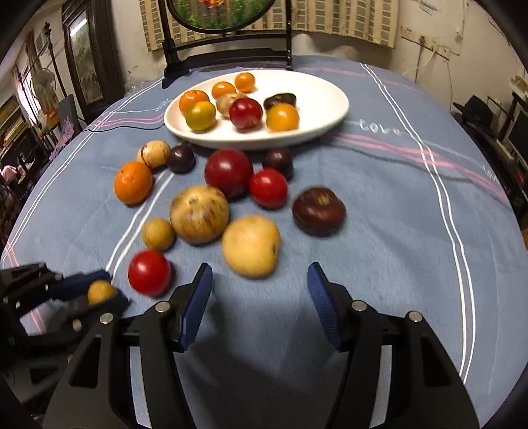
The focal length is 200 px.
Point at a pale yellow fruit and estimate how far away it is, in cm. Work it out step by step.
Pixel: (250, 245)
Edges: (245, 276), (255, 215)
Size in the image = sqrt((255 - 245)^2 + (276 - 215)^2) = 62 px
True size ≈ 3.9 cm
Distance = focal length * true size / size in the image = 200 * 3.9 / 62 = 12.6 cm
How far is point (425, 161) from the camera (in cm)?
18.5
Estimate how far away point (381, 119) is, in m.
0.24
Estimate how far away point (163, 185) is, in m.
0.19
